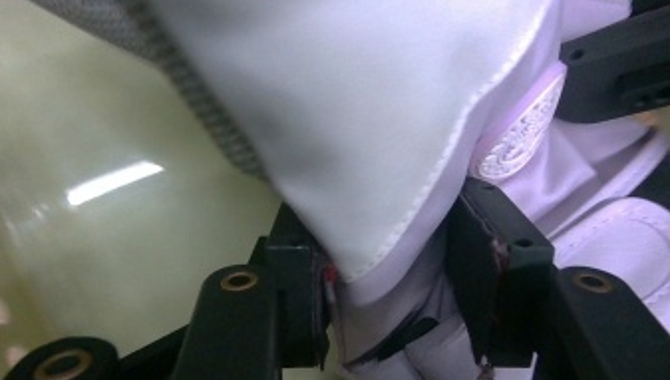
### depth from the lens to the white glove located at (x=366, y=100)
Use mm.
Approx. 71 mm.

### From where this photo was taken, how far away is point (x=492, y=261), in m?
Approx. 0.071 m.

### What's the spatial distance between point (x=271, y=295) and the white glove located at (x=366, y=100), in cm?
Approx. 3.4 cm.

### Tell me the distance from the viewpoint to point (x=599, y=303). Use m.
Approx. 0.060 m.

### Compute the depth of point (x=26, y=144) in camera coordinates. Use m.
Approx. 0.143 m.

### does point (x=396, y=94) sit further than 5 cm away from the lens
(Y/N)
Y.

